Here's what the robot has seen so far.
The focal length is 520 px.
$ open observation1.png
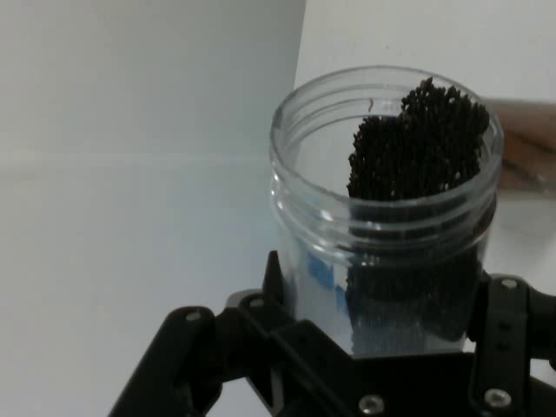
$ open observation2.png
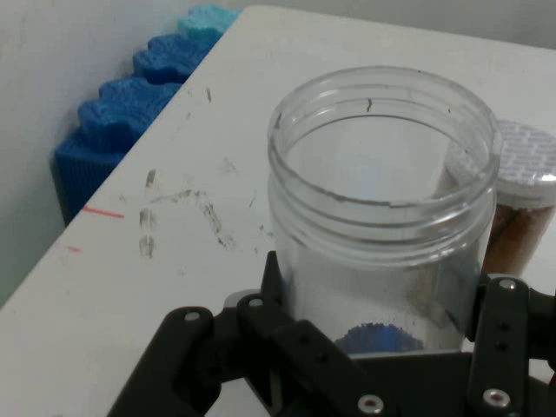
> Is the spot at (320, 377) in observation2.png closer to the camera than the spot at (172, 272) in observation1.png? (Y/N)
Y
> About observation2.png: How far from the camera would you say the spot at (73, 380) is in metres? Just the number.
0.303
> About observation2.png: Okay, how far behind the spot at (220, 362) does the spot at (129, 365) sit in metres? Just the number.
0.174
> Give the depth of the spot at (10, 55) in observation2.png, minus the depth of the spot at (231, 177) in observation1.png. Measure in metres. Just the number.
-0.521
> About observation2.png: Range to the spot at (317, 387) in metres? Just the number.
0.101
